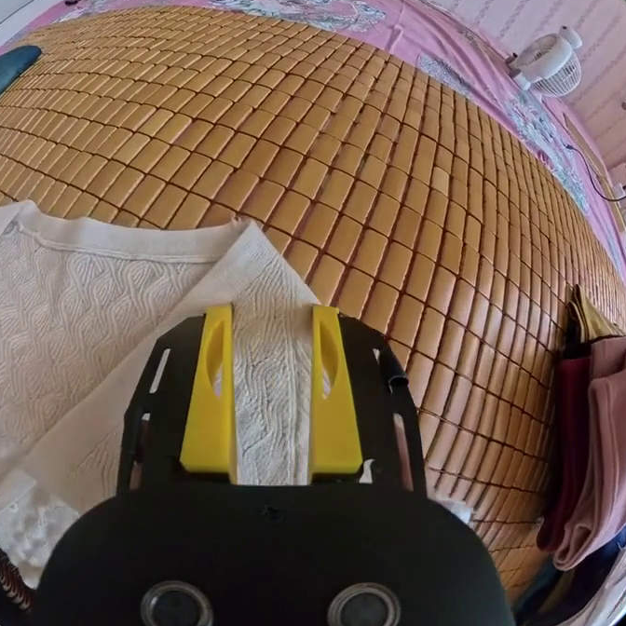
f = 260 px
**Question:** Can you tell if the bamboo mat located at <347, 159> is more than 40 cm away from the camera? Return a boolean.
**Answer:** False

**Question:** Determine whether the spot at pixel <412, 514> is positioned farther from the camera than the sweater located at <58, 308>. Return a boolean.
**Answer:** False

